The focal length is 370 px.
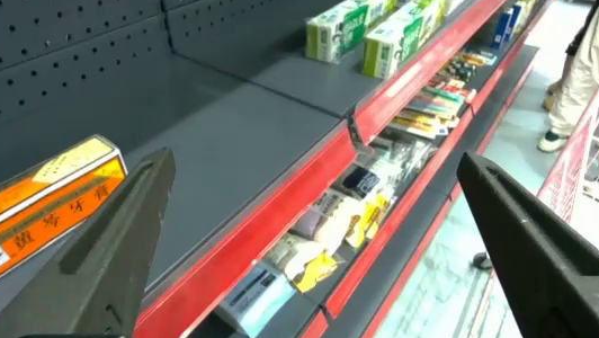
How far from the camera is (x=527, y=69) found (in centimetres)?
216.2

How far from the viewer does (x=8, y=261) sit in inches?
10.61

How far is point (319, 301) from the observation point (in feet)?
2.313

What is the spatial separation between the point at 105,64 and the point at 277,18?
30.6 centimetres

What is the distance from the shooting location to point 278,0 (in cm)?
72.8

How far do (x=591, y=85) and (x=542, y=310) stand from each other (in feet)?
6.933

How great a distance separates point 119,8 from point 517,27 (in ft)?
5.204

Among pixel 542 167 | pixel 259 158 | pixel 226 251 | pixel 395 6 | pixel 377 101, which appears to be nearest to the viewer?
pixel 226 251

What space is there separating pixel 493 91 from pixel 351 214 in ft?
5.047

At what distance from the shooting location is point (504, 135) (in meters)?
1.920

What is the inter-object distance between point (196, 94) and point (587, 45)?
6.464ft

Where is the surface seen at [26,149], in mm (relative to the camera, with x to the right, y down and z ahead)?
(-289, -21, 385)

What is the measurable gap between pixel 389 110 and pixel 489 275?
113.5cm

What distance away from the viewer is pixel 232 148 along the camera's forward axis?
0.376 meters

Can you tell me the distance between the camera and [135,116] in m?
0.427

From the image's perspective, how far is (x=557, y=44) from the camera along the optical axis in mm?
2626

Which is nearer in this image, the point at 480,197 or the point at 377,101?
the point at 480,197

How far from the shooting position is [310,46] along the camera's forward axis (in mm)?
514

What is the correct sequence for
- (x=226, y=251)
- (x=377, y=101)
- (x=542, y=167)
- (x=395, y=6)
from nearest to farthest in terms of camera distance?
1. (x=226, y=251)
2. (x=377, y=101)
3. (x=395, y=6)
4. (x=542, y=167)

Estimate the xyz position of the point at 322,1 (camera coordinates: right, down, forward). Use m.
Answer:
(0.045, -0.324, 0.730)

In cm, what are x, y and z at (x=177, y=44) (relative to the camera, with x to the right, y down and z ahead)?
(-18.5, -18.8, 56.3)

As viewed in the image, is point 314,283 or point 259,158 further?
point 314,283

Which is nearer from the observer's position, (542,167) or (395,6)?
(395,6)
